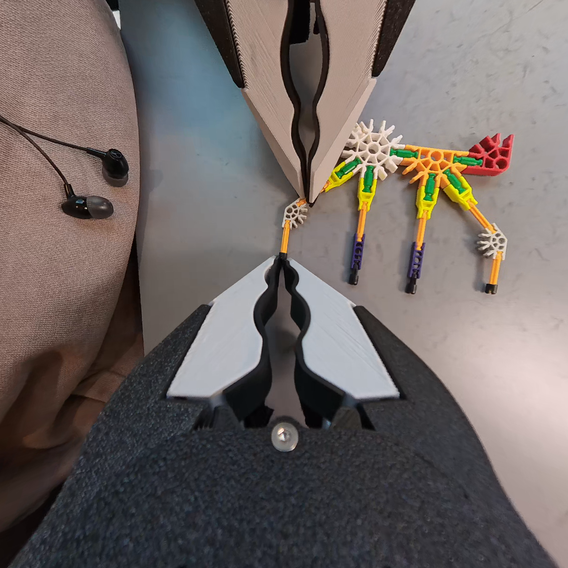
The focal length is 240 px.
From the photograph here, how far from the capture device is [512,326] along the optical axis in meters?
0.147

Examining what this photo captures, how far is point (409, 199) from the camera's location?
15.4cm

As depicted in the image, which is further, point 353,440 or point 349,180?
point 349,180

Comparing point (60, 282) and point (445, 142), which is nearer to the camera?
point (60, 282)

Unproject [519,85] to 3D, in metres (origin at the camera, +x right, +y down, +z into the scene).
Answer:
(0.152, -0.128, 0.154)

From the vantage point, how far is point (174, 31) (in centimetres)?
16.5

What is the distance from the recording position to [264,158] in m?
0.159

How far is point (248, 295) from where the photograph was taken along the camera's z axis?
10.1cm

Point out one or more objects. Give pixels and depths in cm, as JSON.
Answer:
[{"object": "grey table", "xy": [461, 369], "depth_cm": 14.7}, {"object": "short orange rod", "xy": [302, 202], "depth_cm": 15.3}]

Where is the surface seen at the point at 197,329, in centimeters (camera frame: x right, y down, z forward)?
(-3.1, 1.6, 8.4)

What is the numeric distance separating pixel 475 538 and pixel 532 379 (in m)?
0.161

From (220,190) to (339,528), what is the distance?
166mm

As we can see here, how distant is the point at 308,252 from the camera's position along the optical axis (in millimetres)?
155

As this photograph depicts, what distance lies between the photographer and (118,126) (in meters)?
0.142

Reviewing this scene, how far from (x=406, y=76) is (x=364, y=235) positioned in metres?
0.111

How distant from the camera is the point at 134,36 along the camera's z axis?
16.6 cm

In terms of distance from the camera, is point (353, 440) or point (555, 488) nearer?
point (353, 440)

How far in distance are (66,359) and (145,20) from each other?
0.754ft
